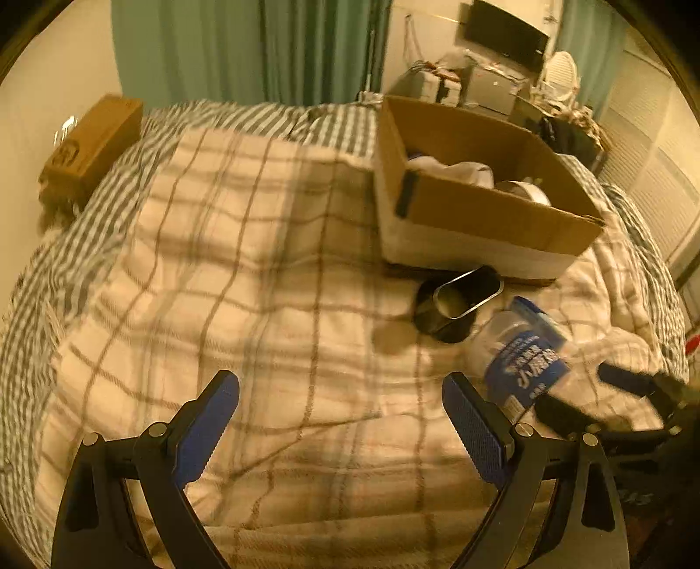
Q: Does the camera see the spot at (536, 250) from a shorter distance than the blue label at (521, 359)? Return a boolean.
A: False
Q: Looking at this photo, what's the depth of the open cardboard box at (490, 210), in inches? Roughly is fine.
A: About 6in.
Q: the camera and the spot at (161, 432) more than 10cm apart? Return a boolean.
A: False
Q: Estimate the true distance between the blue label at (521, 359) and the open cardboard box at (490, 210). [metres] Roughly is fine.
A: 0.11m or so.
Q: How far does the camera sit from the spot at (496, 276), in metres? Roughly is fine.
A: I'd estimate 0.19m.
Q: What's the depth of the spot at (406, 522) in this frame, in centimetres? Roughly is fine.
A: 9cm from the camera.
